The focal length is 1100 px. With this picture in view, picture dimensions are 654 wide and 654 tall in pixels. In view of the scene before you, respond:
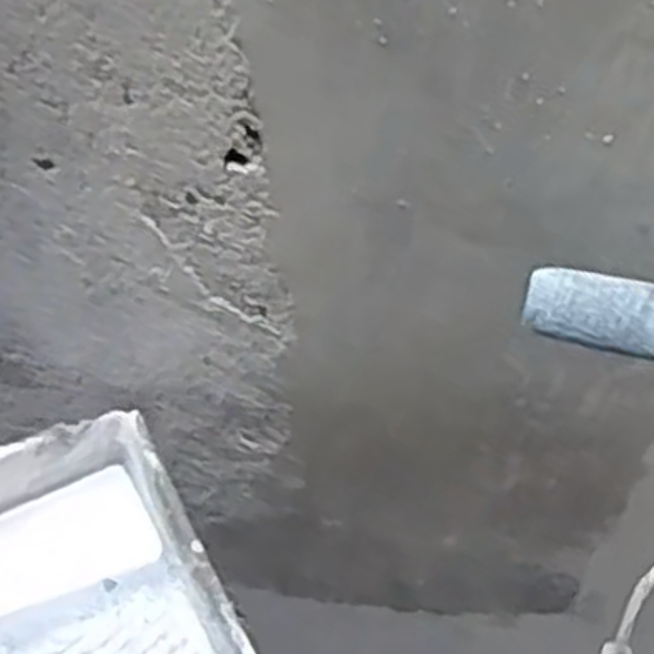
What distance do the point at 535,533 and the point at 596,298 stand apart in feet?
1.238

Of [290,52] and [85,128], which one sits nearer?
[290,52]

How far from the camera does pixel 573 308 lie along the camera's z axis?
514 millimetres

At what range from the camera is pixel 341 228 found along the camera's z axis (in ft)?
1.928

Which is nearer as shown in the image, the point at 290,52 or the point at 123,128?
the point at 290,52

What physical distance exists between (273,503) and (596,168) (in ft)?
1.454

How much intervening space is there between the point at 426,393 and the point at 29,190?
269 mm

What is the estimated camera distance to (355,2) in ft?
1.550

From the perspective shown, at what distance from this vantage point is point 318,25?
1.594 ft

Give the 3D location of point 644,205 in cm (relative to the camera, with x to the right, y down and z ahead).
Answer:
(15.2, -5.7, 54.0)

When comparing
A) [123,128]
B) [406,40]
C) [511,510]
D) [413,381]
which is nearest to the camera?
[406,40]

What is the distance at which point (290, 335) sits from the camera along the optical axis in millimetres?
677

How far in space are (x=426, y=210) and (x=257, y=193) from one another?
3.45 inches

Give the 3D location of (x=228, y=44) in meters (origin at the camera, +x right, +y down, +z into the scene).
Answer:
(-0.043, -0.121, 0.505)

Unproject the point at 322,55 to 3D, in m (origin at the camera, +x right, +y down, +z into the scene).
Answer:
(-0.002, -0.115, 0.498)

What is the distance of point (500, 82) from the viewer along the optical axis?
49.5 cm

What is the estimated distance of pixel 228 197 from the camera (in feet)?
1.928

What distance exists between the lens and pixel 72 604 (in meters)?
0.726

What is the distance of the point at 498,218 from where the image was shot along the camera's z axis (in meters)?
0.568

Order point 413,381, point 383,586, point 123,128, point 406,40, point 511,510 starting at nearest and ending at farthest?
point 406,40 → point 123,128 → point 413,381 → point 511,510 → point 383,586

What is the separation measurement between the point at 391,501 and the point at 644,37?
1.527 ft

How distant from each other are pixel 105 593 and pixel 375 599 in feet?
1.162

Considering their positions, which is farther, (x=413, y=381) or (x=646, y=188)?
(x=413, y=381)
